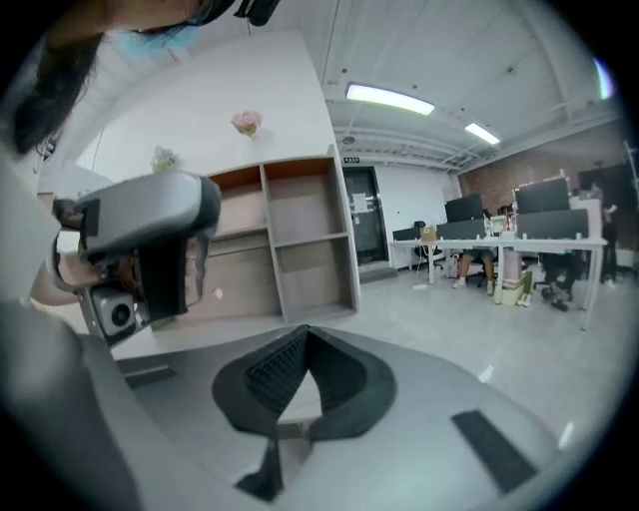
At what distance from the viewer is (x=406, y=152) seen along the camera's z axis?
2743mm

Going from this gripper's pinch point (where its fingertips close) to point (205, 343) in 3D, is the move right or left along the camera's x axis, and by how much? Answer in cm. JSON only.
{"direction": "left", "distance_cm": 34.1}

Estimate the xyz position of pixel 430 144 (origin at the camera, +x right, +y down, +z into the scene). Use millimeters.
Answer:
(2552, -2447, 2366)

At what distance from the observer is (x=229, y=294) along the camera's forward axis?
572 millimetres

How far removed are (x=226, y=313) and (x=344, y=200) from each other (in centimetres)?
65.6

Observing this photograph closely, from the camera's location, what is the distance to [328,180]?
0.559 metres

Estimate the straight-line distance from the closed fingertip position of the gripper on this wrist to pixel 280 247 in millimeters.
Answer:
397

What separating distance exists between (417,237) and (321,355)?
10.094ft

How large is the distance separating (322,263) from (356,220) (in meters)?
2.929

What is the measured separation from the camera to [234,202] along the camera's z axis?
562mm

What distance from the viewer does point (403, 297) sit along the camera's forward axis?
2.001 metres

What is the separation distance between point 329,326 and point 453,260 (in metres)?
3.208

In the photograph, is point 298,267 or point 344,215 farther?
point 298,267

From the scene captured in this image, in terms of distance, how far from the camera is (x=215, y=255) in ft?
1.820

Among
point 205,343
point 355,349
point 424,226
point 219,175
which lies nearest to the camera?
point 355,349

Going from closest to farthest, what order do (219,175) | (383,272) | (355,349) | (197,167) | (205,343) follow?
(355,349), (205,343), (219,175), (197,167), (383,272)

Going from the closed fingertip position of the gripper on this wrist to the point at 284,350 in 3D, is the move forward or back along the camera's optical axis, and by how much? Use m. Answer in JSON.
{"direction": "back", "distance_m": 0.028}

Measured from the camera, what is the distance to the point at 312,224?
0.599 m

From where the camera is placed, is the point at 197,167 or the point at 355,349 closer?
the point at 355,349

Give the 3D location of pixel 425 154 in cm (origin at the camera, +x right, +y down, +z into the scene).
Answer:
(273.6, -249.5, 279.3)

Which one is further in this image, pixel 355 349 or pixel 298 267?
pixel 298 267

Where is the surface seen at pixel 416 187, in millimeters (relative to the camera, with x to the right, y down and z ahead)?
(2608, -1746, 3222)

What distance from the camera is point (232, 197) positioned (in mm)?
558

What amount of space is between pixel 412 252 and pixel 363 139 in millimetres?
2678

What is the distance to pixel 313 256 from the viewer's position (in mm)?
596

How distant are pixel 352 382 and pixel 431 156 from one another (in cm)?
481.1

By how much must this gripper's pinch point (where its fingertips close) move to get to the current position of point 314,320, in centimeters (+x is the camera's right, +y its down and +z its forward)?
(0.5, 16.7, 37.6)
